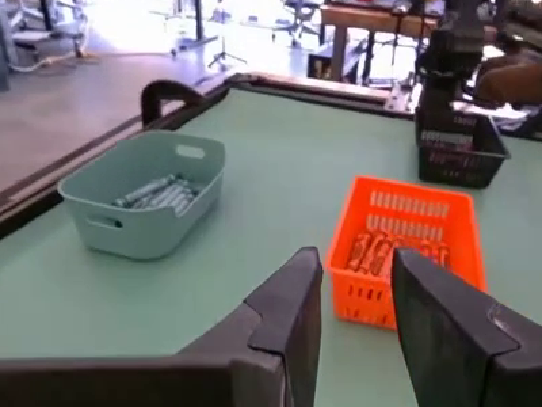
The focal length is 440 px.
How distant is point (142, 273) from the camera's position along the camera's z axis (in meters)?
0.394

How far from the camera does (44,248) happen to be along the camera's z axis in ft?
1.365

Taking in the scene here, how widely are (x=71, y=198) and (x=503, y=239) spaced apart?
0.421 meters

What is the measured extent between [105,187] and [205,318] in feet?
0.584

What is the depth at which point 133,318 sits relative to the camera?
354 mm

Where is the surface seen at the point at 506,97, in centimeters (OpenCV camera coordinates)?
(24.7, -11.2, 43.5)

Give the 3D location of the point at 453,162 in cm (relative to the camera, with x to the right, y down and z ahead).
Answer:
(22.3, -5.0, 51.6)

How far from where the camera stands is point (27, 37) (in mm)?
3780

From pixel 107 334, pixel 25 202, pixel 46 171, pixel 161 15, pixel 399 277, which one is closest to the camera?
pixel 399 277

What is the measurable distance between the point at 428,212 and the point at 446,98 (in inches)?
12.28

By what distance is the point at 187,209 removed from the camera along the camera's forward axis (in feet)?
1.344

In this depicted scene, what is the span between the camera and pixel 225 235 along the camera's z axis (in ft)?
1.453

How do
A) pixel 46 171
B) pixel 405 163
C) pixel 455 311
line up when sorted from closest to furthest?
1. pixel 455 311
2. pixel 405 163
3. pixel 46 171

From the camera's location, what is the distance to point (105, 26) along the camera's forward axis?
4569 mm

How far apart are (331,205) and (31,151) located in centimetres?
233.1

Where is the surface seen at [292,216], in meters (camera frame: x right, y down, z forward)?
(0.024, 0.014, 0.476)

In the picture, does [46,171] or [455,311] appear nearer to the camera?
[455,311]

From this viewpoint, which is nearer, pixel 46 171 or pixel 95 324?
pixel 95 324

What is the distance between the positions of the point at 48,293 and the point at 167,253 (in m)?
0.097

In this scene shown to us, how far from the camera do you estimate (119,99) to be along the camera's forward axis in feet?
10.338

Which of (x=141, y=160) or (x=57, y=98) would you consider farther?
(x=57, y=98)

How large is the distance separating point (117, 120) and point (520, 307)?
110.39 inches

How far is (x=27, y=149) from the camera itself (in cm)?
241.8
